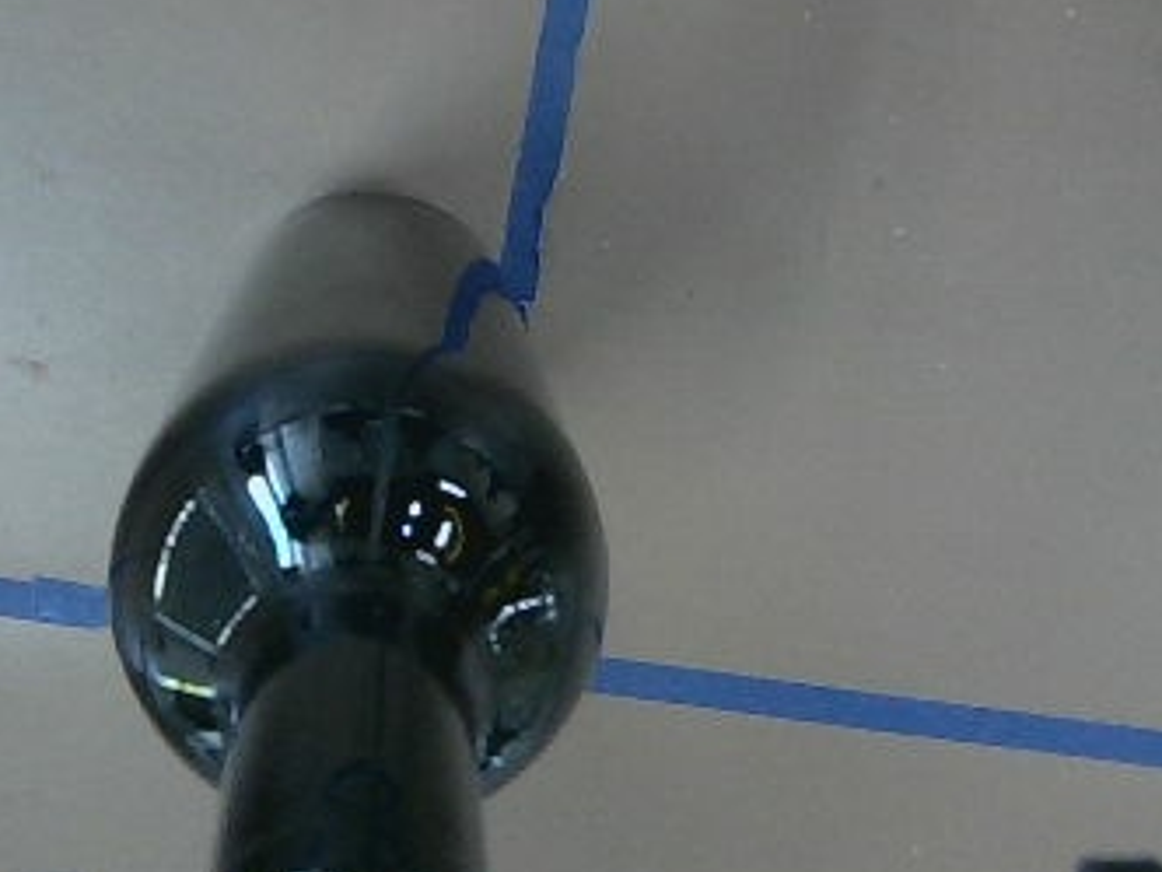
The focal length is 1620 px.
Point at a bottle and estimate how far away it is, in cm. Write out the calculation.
Position in the image: (358, 551)
Endpoints: (127, 670), (589, 670)
Size in the image = 589 - 127 = 462 px
Actual size: about 6.4 cm
Depth = focal length * actual size / size in the image = 1620 * 6.4 / 462 = 22.4 cm
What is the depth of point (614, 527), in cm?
39.2
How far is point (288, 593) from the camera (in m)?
0.204
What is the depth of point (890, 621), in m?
0.400
